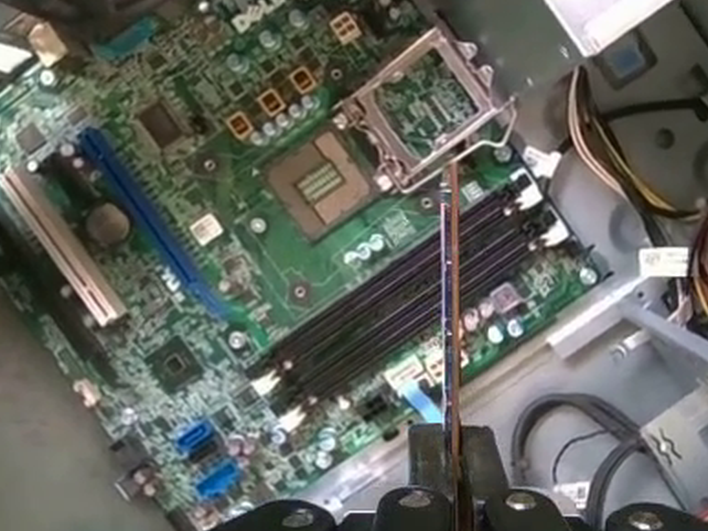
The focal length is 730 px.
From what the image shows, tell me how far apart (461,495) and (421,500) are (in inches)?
0.88

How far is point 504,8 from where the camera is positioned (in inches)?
9.39

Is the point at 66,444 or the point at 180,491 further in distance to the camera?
the point at 180,491

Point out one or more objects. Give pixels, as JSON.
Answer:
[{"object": "ram", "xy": [450, 310]}]

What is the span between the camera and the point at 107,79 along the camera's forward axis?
35.2 cm

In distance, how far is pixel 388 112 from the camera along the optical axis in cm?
34.3

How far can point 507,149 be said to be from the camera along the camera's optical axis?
34.1 centimetres

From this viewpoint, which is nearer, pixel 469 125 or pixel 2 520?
pixel 2 520

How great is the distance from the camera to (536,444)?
36.7 centimetres

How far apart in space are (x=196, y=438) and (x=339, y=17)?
21.2 centimetres

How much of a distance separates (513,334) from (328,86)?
14.7 centimetres

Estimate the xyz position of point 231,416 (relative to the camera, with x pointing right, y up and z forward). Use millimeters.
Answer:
(-60, -74, 366)

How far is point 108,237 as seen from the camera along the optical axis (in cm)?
35.5

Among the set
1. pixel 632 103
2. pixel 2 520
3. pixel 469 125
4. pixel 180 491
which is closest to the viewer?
pixel 2 520

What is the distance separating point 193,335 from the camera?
363 mm

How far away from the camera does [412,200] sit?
0.35m

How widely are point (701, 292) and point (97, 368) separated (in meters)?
0.29

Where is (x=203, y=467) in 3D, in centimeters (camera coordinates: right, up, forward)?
(-7.4, -10.0, 36.9)
